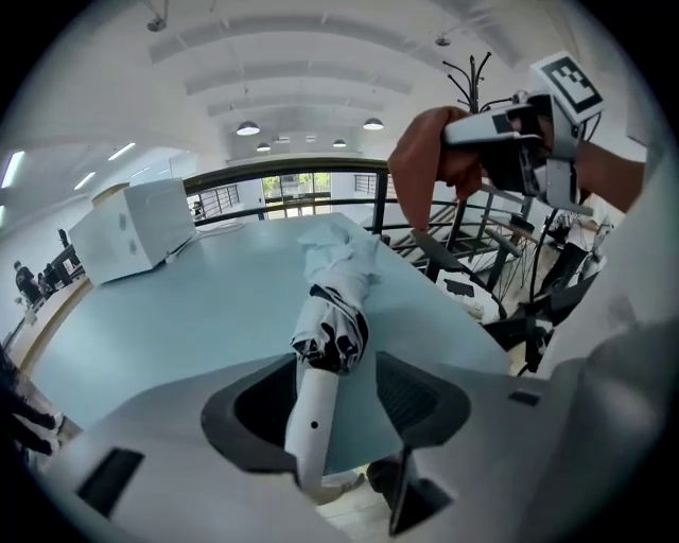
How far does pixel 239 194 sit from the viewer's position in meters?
5.565

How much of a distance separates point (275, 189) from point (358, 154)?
140.93 inches

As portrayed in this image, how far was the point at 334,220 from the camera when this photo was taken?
2.144 feet

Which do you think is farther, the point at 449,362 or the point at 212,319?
the point at 212,319

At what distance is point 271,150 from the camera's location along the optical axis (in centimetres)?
488.2

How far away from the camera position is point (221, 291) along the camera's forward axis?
0.270 m

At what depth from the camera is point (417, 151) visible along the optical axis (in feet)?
0.471

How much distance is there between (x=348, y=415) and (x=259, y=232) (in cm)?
59.2

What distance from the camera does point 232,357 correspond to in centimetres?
16.5

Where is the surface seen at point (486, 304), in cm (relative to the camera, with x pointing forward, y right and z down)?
(58.5, 68.4, 14.4)

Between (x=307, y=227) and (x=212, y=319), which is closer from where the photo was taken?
(x=212, y=319)

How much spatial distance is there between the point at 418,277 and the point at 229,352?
0.341 m

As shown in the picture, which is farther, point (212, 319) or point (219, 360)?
point (212, 319)

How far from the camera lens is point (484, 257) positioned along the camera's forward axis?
1.485m

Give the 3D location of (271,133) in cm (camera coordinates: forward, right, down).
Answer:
(439.0, -245.9, -508.0)

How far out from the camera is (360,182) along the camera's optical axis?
5300 mm

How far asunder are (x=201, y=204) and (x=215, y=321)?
549.2cm
